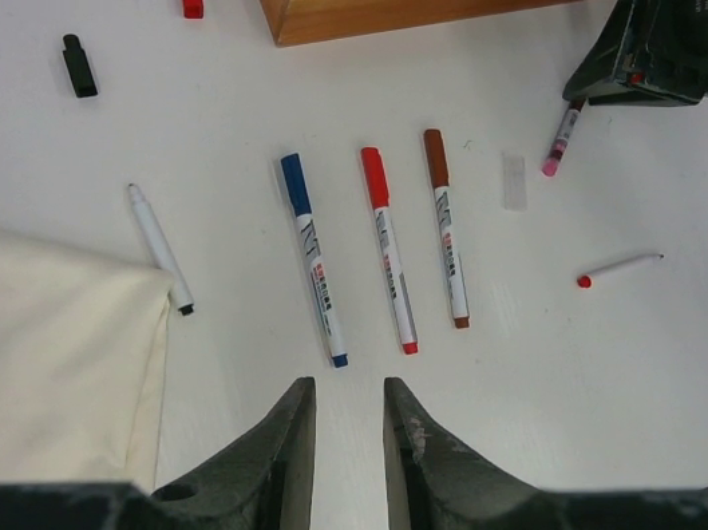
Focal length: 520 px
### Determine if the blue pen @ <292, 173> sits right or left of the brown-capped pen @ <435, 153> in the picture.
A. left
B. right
A

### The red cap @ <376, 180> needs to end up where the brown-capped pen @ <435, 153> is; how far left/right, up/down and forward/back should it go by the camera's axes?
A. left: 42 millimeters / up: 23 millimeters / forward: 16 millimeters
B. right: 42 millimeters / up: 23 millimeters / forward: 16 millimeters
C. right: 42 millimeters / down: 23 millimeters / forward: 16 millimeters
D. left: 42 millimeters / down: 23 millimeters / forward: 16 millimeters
B

